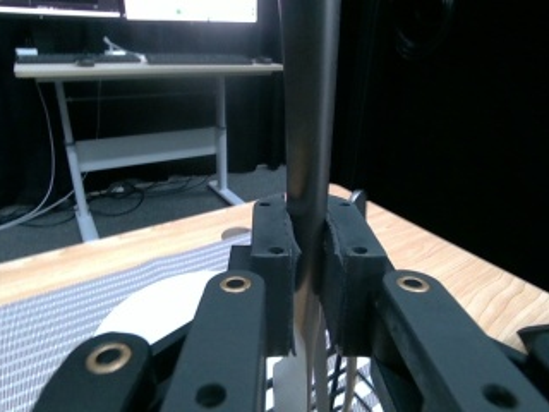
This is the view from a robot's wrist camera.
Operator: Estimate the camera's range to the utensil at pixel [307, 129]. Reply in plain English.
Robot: Its depth is about 3.2in.
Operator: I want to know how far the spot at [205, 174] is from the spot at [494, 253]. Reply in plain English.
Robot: It comes to 63.7in.
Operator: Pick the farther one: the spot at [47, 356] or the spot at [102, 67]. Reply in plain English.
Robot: Farther: the spot at [102, 67]
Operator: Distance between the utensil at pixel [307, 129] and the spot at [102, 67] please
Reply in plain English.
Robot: I'd say 56.1in.
